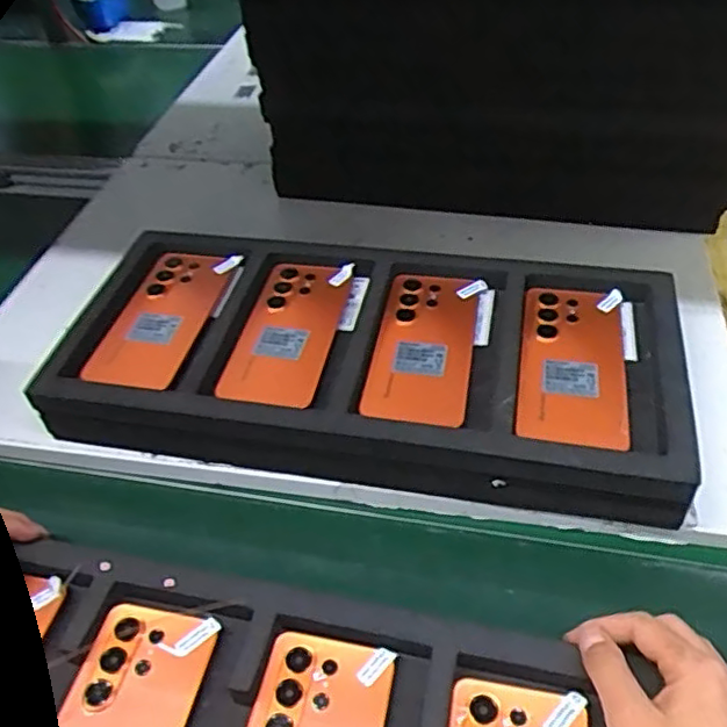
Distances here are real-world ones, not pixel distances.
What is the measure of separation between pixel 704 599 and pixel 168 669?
349mm

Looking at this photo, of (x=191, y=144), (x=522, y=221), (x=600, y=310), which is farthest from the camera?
(x=191, y=144)

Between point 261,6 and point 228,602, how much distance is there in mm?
554

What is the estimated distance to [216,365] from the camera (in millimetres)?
552

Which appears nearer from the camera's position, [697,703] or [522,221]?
[697,703]

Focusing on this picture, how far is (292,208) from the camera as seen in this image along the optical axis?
84.0cm

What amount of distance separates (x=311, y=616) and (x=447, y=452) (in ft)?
0.455

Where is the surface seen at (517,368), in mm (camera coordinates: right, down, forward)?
(118, 4, 530)

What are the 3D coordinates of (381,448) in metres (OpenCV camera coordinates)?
(0.013, 0.060, 0.487)

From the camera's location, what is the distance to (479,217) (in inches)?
30.10

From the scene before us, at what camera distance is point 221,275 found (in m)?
0.638

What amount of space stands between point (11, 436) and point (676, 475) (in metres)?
0.516

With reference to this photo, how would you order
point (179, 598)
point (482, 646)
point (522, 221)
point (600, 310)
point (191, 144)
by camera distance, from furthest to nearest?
point (191, 144)
point (522, 221)
point (600, 310)
point (179, 598)
point (482, 646)

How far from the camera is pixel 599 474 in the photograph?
45.1 cm

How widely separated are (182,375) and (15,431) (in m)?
0.166

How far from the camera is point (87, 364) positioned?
570 millimetres

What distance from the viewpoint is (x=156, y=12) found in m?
1.472

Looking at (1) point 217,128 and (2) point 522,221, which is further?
(1) point 217,128

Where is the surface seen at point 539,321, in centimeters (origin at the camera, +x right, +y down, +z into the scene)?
(14.3, -3.5, 56.4)

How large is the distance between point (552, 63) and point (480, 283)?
0.716ft

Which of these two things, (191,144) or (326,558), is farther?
(191,144)

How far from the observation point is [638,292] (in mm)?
577

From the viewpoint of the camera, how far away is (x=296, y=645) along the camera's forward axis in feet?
1.420
